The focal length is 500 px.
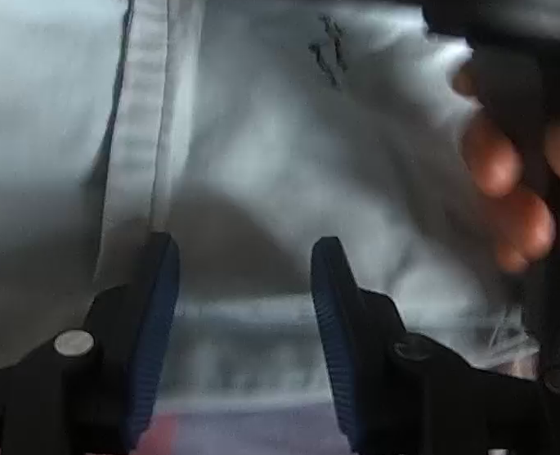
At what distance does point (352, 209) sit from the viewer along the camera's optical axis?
0.154 m

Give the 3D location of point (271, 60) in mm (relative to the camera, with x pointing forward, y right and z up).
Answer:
(157, -3, 54)

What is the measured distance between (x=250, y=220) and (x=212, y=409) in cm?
5.1

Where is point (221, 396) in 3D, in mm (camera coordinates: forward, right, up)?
(118, -13, -42)

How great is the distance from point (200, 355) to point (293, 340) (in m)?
0.026

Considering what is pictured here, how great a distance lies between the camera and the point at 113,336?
84 mm

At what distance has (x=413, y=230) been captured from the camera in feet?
0.536

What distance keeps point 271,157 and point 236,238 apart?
0.029 m

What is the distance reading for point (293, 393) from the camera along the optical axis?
12.7 cm

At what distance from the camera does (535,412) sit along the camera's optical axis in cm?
7.3

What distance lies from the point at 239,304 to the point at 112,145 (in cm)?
5.1

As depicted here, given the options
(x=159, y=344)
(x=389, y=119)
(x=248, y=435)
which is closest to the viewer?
(x=159, y=344)

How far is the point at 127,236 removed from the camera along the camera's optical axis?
4.64 inches

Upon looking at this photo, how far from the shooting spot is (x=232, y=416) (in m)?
0.118

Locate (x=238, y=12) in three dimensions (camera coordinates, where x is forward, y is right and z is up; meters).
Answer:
(0.156, -0.014, 0.071)

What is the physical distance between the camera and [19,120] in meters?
0.111

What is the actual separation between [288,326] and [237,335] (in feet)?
0.047

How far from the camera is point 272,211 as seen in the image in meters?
0.140

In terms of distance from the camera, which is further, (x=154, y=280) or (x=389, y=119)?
(x=389, y=119)

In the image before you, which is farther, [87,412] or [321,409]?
[321,409]

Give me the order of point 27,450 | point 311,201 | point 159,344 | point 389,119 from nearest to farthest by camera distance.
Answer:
point 27,450, point 159,344, point 311,201, point 389,119

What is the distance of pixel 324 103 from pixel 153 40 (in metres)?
0.061

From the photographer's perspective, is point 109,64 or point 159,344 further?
point 109,64
